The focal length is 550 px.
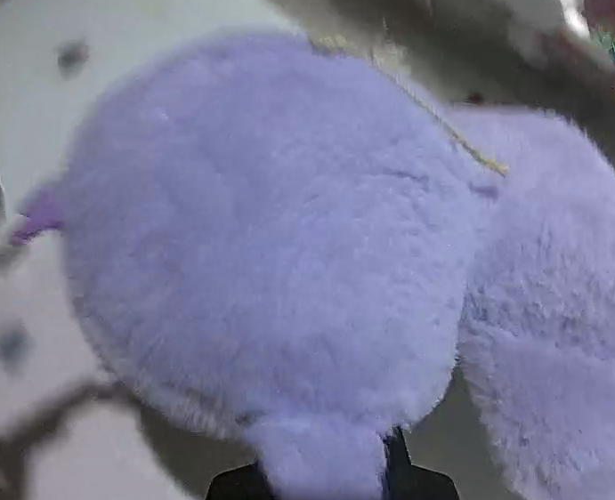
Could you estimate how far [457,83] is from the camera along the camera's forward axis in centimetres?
31.0

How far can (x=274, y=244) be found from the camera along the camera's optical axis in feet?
0.367

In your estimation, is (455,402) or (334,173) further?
(455,402)

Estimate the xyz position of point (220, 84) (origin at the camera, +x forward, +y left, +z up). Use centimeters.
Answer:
(11.5, 1.9, 3.6)

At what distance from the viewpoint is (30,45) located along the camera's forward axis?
425mm

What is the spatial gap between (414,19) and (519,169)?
233mm

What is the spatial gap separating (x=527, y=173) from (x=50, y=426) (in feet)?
0.790

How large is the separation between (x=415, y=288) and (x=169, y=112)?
65mm

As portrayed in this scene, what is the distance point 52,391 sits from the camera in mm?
253

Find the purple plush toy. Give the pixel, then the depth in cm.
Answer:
(306, 245), 11.2 cm

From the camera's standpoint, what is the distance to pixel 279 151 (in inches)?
4.47

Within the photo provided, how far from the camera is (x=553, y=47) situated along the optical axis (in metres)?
0.252

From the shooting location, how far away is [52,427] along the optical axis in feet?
0.797

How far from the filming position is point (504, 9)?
263mm

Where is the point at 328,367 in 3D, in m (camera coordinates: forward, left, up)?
(0.105, -0.004, -0.023)

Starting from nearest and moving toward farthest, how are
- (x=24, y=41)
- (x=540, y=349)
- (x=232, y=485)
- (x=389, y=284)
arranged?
(x=232, y=485), (x=389, y=284), (x=540, y=349), (x=24, y=41)

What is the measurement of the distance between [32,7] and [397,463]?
1.823ft

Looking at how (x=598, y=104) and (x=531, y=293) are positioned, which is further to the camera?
(x=598, y=104)
